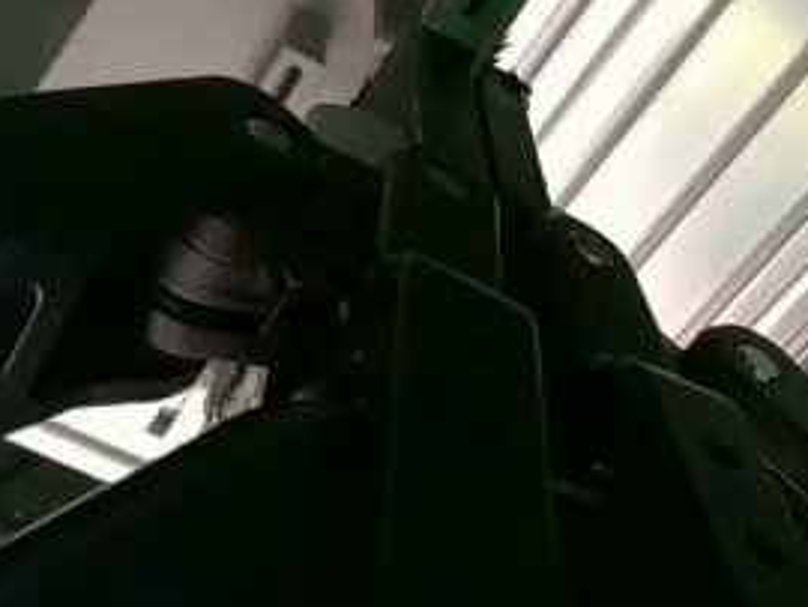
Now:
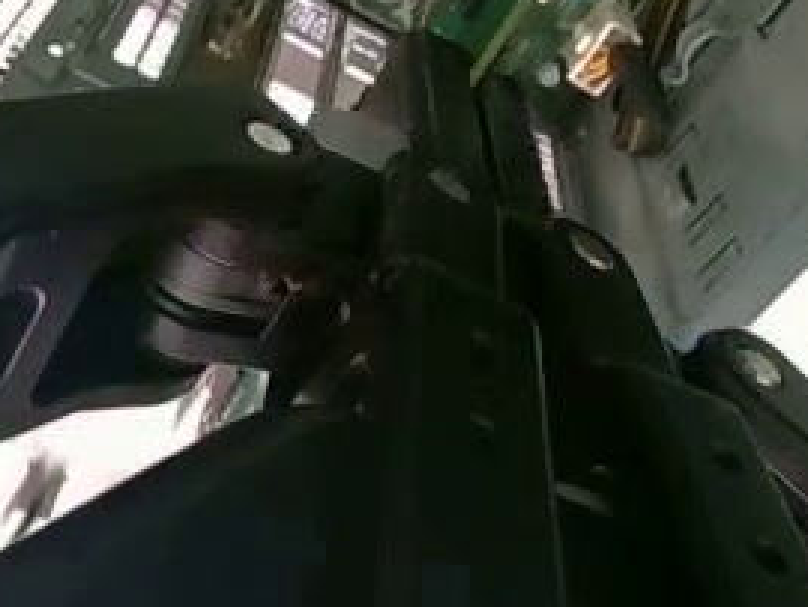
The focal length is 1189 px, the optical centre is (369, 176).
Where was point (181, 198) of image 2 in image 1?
on the gripper
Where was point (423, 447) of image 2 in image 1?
on the gripper
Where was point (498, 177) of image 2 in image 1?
on the gripper
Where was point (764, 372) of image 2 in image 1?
on the gripper
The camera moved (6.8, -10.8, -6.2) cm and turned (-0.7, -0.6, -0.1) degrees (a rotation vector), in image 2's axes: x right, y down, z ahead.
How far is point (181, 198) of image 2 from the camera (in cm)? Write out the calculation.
In image 1: it moves with the camera, so can't triangulate
Depth by eye ≈ 10.2 cm
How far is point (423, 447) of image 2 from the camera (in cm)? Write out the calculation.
In image 1: it moves with the camera, so can't triangulate
Depth by eye ≈ 7.8 cm
